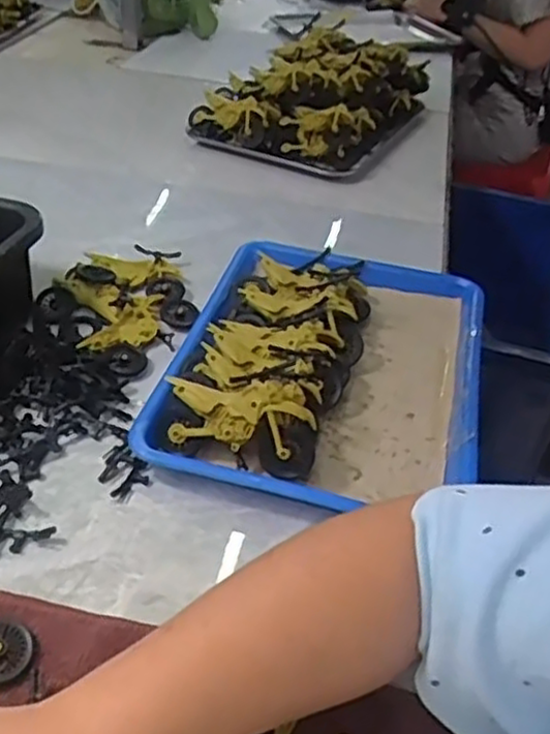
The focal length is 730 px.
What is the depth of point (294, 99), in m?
1.015
